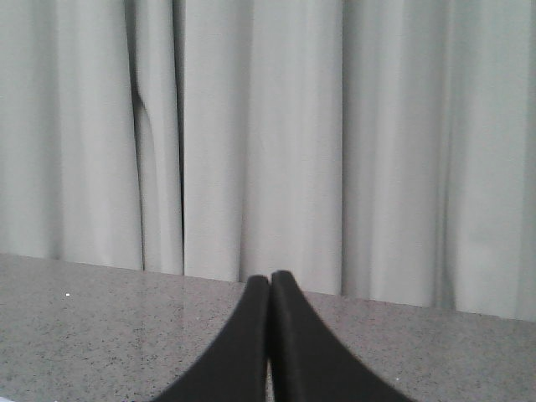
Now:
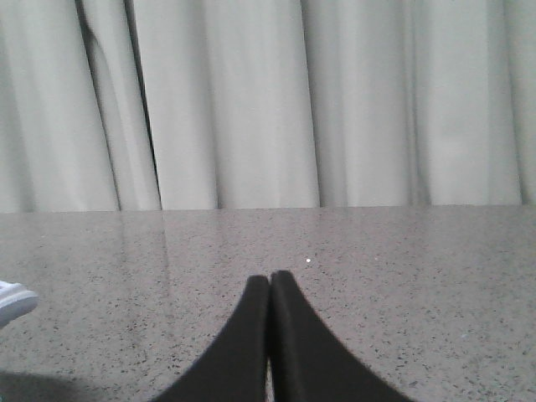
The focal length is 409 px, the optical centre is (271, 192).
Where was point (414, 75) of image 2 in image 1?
[448, 180]
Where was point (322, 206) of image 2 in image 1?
[343, 295]
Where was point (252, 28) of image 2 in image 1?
[294, 116]
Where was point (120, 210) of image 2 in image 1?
[143, 270]
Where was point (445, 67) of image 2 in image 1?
[481, 177]
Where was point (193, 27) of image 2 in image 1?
[239, 108]
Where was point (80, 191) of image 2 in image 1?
[108, 246]
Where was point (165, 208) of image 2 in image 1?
[187, 275]
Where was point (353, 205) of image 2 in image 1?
[376, 299]
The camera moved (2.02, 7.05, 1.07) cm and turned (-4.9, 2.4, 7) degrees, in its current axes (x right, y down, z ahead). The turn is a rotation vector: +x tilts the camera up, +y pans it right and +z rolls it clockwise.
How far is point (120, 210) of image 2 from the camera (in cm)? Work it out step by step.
Match in image 1: (143, 270)
Lens distortion: small
Without the rotation = (143, 270) rotated by (4.9, -2.4, -7) degrees = (134, 251)
Shift in y = 251 - 210 = 41 px
Pixels from centre = 251 - 192 = 59 px
Depth = (focal length · move down - pixels from centre · move ahead) / shift = (409 · 7.05 - 59 · 1.07) / 41 = (2883.45 - 63.13) / 41 = 2820.32 / 41 = 68.8 cm
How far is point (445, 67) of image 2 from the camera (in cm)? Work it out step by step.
Match in image 1: (481, 177)
Lens distortion: small
Without the rotation = (481, 177) rotated by (4.9, -2.4, -7) degrees = (456, 118)
Shift in y = 118 - 67 = 51 px
Pixels from centre = 118 - 192 = -74 px
Depth = (focal length · move down - pixels from centre · move ahead) / shift = (409 · 7.05 - (-74) · 1.07) / 51 = (2883.45 - (-79.18)) / 51 = 2962.63 / 51 = 58.1 cm
